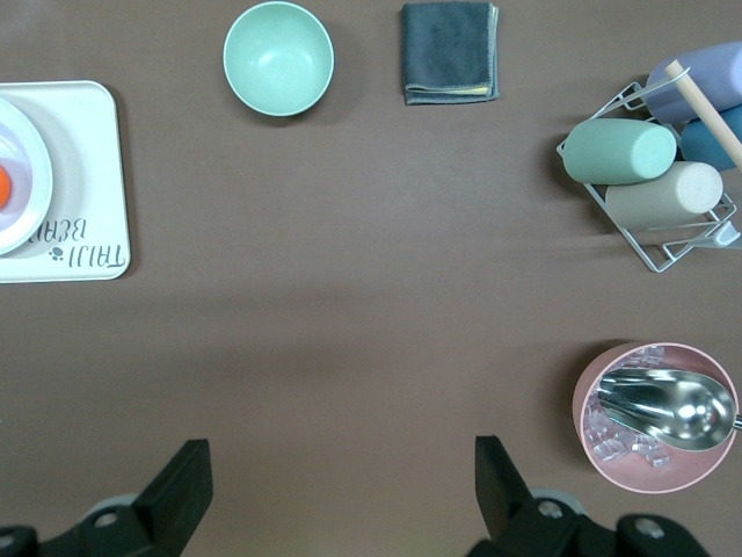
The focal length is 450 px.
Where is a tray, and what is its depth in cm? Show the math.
Location: (81, 240)
Edges: (60, 81), (65, 280)
Span in pixels = √((65 - 60)² + (280 - 81)²) = 199 px
Real span ≈ 26.8 cm
Depth = focal length · real span / span in pixels = 450 · 26.8 / 199 = 60.6 cm
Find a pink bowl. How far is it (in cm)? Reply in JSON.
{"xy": [630, 472], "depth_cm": 59.3}
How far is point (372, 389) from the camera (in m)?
0.646
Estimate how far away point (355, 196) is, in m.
0.614
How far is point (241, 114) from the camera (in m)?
0.602
